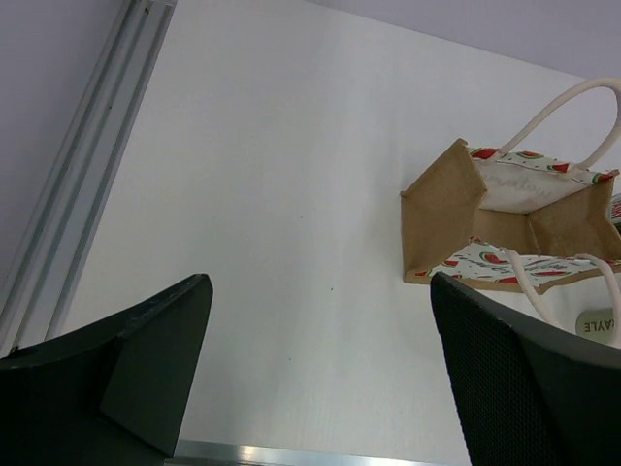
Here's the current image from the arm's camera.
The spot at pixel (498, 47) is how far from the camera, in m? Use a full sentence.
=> Along the camera's viewing axis, the spot at pixel (498, 47) is 0.706 m out.
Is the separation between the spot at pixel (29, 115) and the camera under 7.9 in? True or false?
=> False.
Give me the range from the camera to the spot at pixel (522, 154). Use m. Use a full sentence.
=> The camera sees the spot at pixel (522, 154) at a depth of 0.450 m.
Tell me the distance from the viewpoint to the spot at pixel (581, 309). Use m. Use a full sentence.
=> Relative to the camera, the spot at pixel (581, 309) sits at a depth of 0.570 m.
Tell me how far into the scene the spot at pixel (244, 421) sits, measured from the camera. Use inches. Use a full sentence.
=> The spot at pixel (244, 421) appears at a camera distance of 17.0 in.
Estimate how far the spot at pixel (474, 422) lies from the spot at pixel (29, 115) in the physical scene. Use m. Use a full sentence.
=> Between the spot at pixel (29, 115) and the spot at pixel (474, 422), the distance is 0.561 m.
